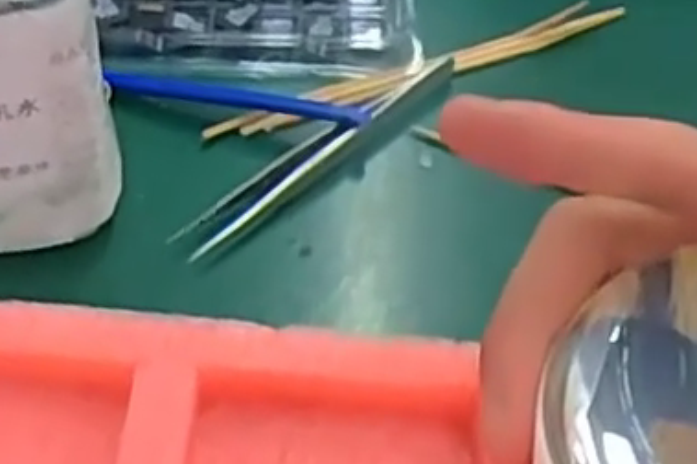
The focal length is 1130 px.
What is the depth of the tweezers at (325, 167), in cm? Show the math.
Edge pixels: (188, 248), (455, 66)
True size parallel to the image plane ≈ 9.8 cm
Apparent size = √((455 - 188)² + (248 - 66)²) = 323 px
Depth = focal length · true size / apparent size = 1130 · 9.8 / 323 = 34.3 cm
